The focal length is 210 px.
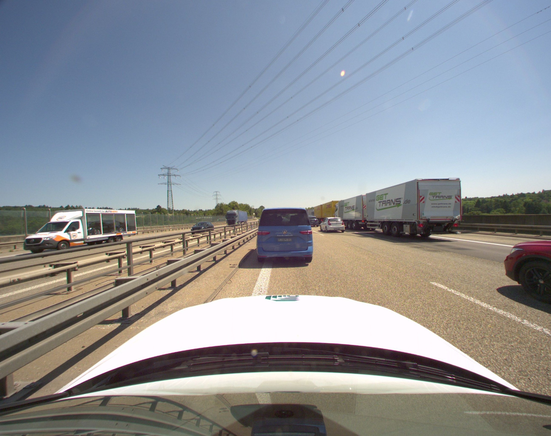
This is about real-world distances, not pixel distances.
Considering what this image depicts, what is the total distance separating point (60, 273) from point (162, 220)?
135ft

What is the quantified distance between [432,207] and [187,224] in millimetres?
51299

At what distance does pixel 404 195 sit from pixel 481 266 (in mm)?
8306

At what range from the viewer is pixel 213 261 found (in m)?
6.89

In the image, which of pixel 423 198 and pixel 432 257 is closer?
pixel 432 257

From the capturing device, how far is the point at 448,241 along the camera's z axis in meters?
11.6

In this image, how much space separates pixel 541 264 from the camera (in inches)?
142

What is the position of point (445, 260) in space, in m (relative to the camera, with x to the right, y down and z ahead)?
(5.52, 1.43, 6.83)

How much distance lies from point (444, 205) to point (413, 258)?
734cm

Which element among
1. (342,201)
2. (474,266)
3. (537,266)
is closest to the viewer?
(537,266)

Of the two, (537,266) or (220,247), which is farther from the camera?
(220,247)

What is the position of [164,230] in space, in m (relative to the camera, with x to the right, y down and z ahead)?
(-23.12, 2.68, 41.52)

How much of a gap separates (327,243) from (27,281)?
10928 millimetres

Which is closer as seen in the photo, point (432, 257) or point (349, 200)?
point (432, 257)

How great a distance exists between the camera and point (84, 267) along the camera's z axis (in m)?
4.85

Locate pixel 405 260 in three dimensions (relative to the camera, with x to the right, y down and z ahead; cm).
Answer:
(422, 146, 689)

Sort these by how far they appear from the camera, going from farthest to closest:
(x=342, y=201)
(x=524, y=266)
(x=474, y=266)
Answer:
1. (x=342, y=201)
2. (x=474, y=266)
3. (x=524, y=266)

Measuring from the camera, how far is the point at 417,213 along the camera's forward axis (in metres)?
12.1

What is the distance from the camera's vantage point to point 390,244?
36.1 feet

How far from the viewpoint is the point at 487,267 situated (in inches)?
230

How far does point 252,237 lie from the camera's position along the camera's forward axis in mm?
15231

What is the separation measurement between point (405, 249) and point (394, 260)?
275 cm

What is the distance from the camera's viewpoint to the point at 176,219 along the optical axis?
47.2m
